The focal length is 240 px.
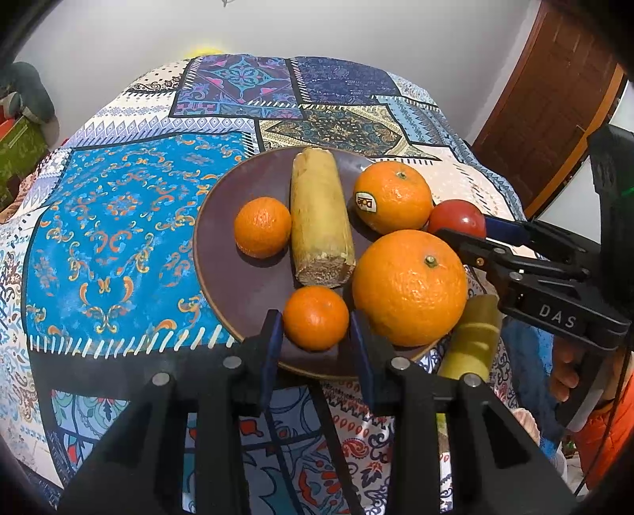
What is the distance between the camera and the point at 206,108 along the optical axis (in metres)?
0.27

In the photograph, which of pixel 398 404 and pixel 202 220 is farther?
pixel 202 220

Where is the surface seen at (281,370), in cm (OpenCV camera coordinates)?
(-2.1, 6.4, 12.3)

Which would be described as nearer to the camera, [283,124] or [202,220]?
[202,220]

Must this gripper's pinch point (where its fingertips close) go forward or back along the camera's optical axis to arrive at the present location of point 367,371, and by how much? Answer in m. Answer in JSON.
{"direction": "back", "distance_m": 0.053}

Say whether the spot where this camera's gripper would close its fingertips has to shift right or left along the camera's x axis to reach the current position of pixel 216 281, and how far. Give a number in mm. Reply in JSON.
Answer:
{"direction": "left", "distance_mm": 57}

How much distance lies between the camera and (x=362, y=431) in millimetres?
111

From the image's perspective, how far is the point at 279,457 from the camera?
0.305ft

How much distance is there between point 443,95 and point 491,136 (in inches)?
23.21

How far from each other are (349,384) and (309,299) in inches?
2.38

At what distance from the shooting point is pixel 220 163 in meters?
0.21

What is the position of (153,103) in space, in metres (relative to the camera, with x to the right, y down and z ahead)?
(-0.240, -0.221, 0.240)

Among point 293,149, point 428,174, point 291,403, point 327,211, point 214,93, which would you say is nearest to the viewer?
point 291,403

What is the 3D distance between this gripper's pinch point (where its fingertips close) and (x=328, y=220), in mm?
57

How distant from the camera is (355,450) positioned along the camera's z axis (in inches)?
4.07

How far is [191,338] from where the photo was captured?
4.59 inches

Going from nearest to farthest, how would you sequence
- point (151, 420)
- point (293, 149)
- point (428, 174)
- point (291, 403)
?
point (151, 420) → point (291, 403) → point (293, 149) → point (428, 174)

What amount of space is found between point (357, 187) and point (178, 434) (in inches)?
6.87

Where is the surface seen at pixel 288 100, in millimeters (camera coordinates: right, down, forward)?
(-50, -257, 342)

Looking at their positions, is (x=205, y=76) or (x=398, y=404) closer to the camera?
(x=398, y=404)

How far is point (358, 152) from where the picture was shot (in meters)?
0.28

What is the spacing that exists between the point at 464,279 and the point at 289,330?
0.321ft

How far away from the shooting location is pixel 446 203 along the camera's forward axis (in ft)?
0.51

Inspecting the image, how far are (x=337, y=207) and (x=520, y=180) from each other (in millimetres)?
1957

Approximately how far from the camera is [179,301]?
0.418 feet

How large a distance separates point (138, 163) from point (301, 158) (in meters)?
0.18

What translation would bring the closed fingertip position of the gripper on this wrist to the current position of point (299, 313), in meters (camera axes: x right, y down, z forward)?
(-0.009, -0.008, -0.019)
